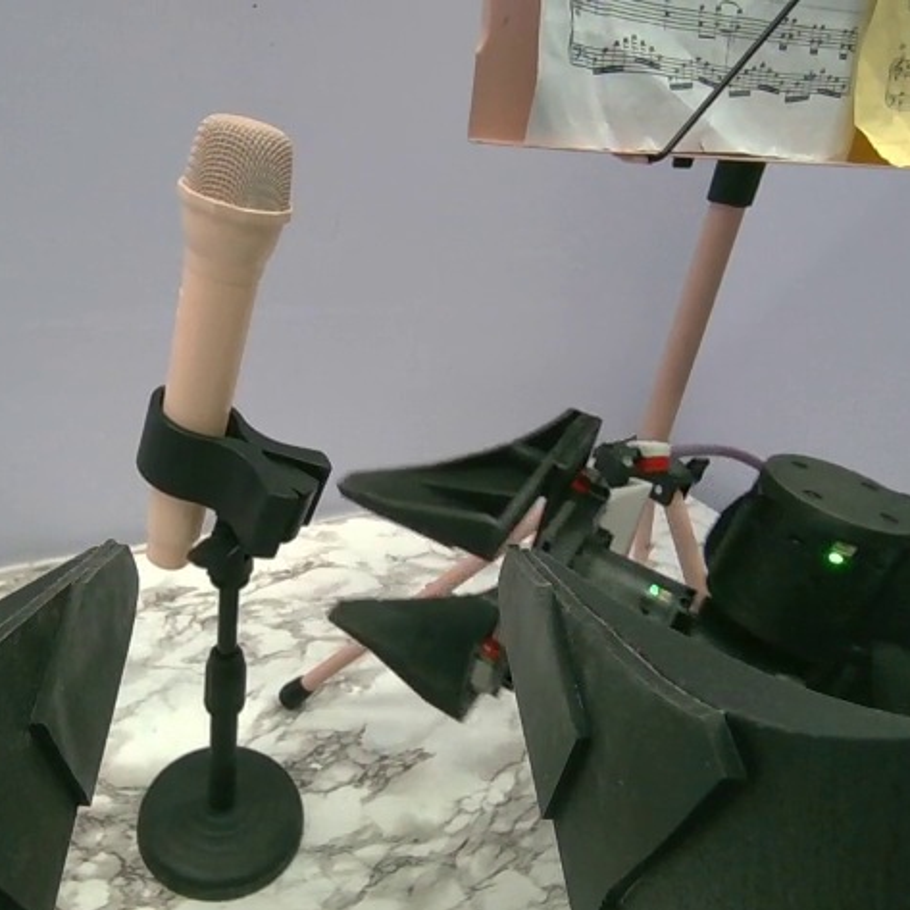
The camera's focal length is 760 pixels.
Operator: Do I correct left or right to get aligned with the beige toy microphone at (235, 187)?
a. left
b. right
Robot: a.
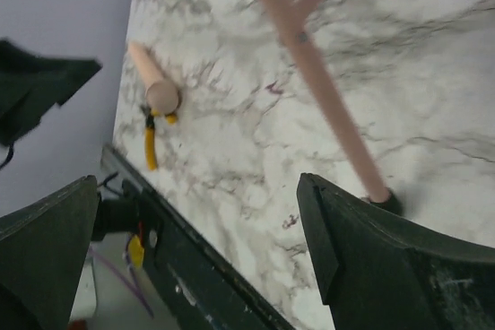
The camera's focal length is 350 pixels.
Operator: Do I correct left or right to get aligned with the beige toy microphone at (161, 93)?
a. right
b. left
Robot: b.
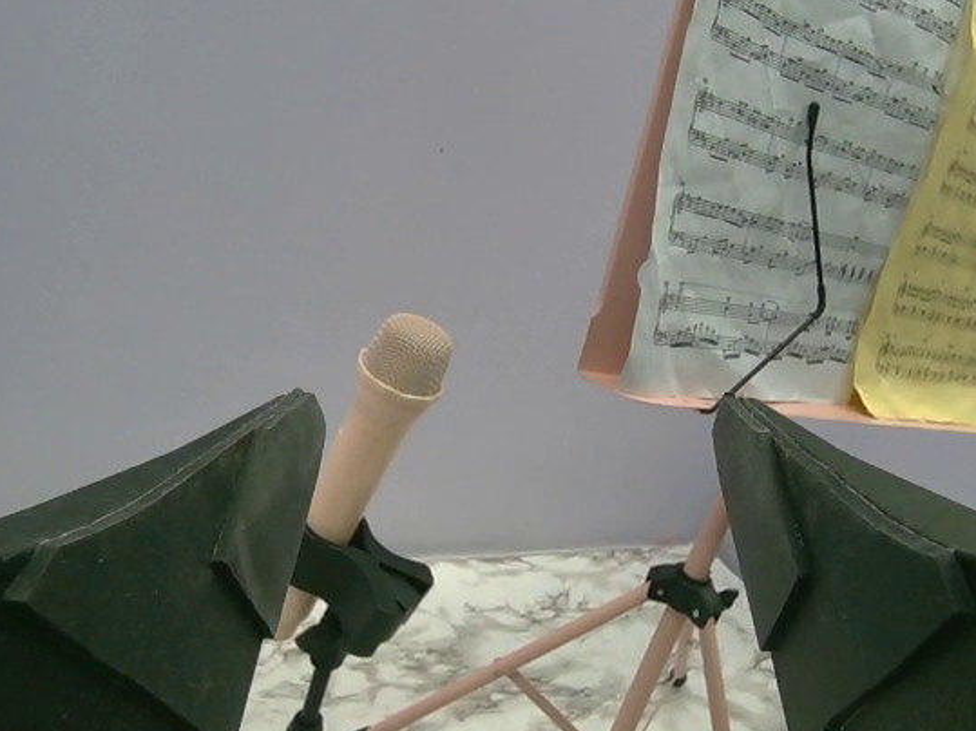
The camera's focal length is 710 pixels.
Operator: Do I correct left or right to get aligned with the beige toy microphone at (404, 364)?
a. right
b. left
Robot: b.
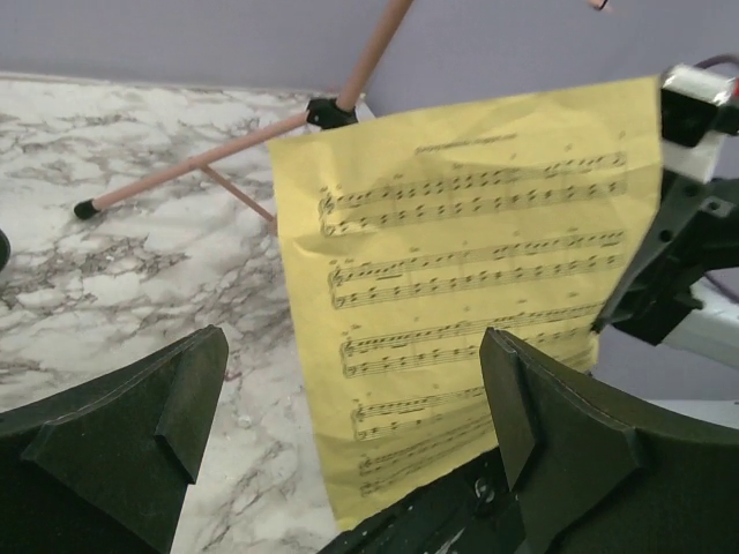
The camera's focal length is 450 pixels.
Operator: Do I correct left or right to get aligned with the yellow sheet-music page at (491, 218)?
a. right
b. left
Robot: a.
